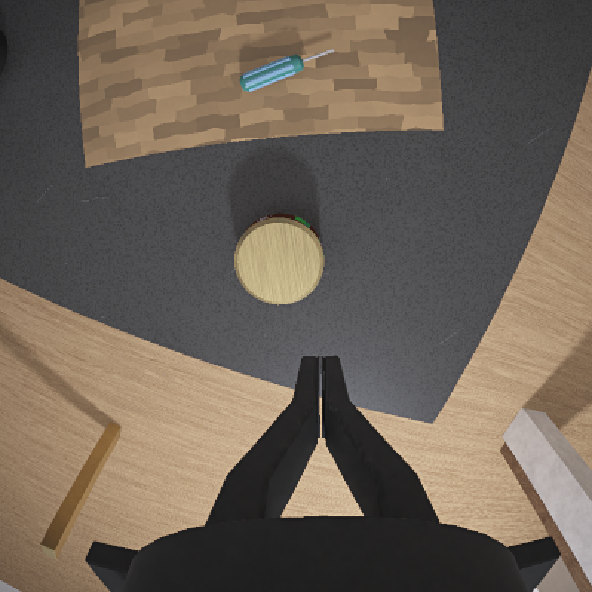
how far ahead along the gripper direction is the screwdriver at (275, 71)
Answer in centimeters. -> Roughly 24.3 cm.
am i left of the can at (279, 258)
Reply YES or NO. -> NO.
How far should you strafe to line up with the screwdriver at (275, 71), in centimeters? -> Close to 4.0 cm left.
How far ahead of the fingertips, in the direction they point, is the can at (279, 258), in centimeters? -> 22.4 cm along the approach axis.
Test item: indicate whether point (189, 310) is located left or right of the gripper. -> Left, judging by the image.
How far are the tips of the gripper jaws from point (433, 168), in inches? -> Around 11.7 in to point (433, 168).
